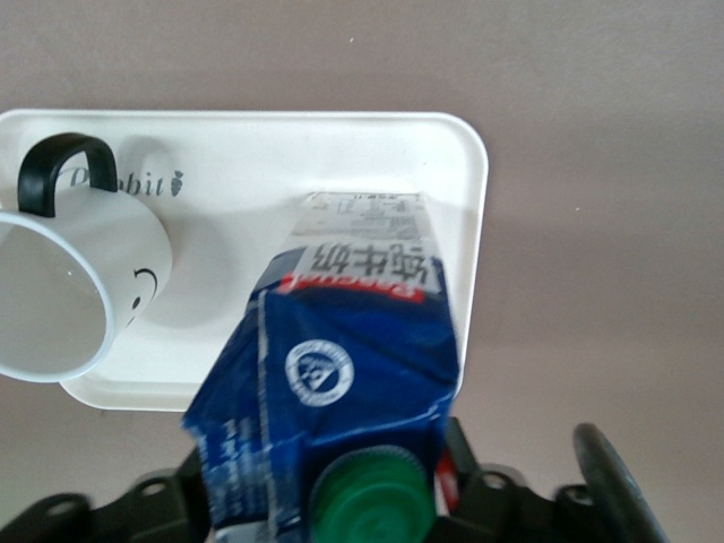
Operator: Distance, the tray near 453,170 to the cup near 68,294?
[1] 124 mm
[2] 180 mm
[3] 260 mm
[4] 376 mm
Robot: [3]
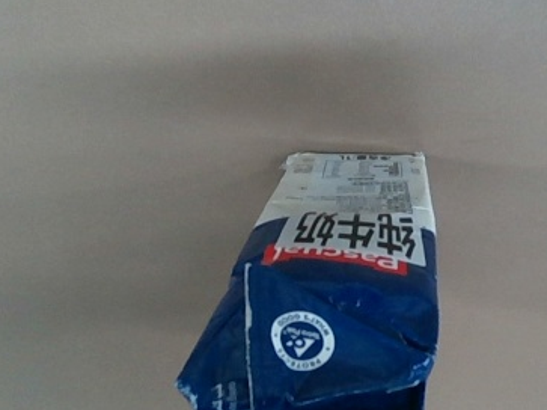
Operator: Distance, the milk near 324,368 to point 517,189?
[1] 624 mm
[2] 208 mm
[3] 120 mm
[4] 360 mm
Robot: [2]
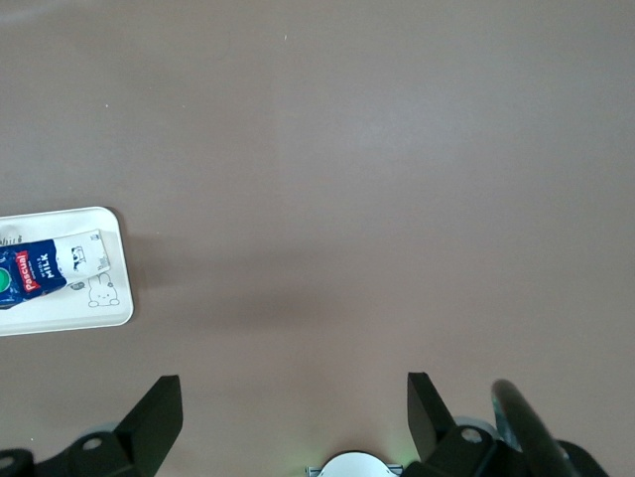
Operator: Distance, the milk near 50,266 to the tray near 69,316?
[1] 95 mm
[2] 27 mm
[3] 177 mm
[4] 51 mm
Robot: [3]
